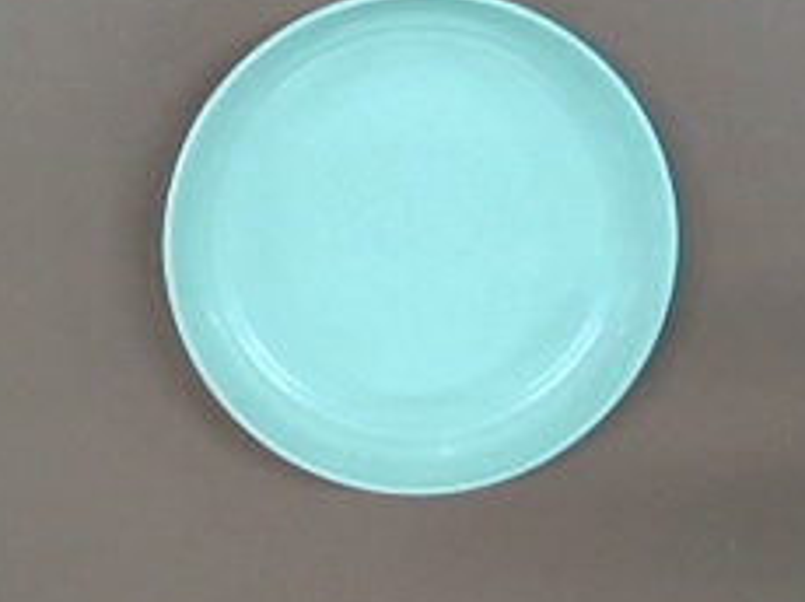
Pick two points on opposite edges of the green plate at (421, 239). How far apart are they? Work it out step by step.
Actual size ~ 19.8 cm
Edges: (166, 241), (677, 241)
Size in pixels = 677 - 166 = 511 px
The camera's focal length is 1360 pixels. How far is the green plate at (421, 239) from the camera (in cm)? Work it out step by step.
Depth = focal length * actual size / size in pixels = 1360 * 19.8 / 511 = 52.7 cm
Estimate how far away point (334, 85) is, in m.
0.529
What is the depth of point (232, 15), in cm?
52.9
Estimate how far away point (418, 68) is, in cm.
52.8
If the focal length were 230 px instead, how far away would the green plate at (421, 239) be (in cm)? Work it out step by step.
Depth = focal length * actual size / size in pixels = 230 * 19.8 / 511 = 8.9 cm
